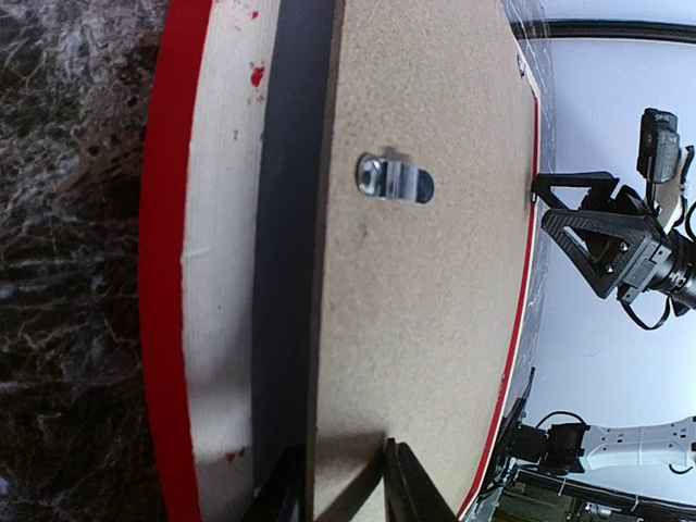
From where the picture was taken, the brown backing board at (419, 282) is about 0.115 meters away.
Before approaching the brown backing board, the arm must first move 0.022 meters to the right and 0.035 meters up.
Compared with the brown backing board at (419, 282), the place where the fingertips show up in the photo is lower.
